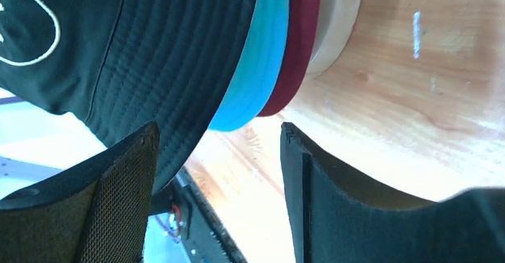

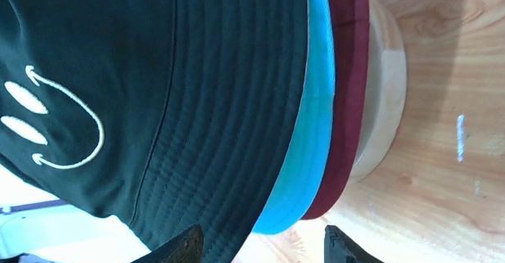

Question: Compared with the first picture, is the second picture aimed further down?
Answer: No

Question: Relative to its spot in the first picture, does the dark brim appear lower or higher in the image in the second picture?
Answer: Lower

